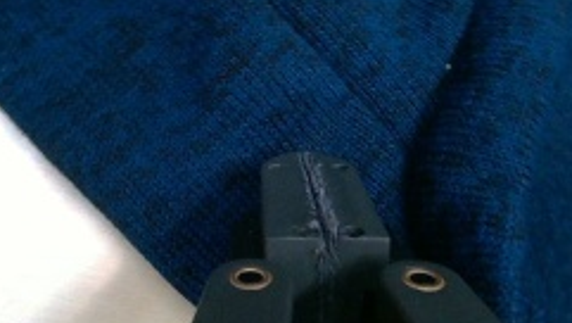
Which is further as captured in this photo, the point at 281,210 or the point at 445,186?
the point at 445,186

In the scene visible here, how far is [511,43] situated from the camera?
0.404 feet

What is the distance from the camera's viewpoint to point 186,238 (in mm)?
97

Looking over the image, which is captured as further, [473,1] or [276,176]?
[473,1]

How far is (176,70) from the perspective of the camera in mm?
102

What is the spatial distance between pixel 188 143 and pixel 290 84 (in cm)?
2.4

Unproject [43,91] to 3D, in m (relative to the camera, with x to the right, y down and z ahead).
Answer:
(-0.054, -0.016, 0.111)

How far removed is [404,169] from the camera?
0.110 m

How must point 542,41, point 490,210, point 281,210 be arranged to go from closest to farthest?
point 281,210 < point 490,210 < point 542,41

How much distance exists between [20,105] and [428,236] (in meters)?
0.091

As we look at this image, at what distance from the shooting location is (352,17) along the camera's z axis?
0.117 metres

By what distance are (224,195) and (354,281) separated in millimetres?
32

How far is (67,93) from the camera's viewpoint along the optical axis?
112 millimetres

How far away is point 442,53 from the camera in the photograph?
0.122m

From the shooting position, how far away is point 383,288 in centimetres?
7.0

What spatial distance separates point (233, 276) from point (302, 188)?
0.024m

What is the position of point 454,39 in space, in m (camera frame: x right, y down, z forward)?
(0.040, -0.029, 0.125)

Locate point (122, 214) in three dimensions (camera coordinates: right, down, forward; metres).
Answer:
(-0.035, 0.011, 0.108)

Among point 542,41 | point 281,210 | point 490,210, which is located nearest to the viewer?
point 281,210

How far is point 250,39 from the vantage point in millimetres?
107

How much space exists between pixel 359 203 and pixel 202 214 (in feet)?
0.097

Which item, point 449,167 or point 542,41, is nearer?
point 449,167

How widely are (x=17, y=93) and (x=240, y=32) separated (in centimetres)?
5.1
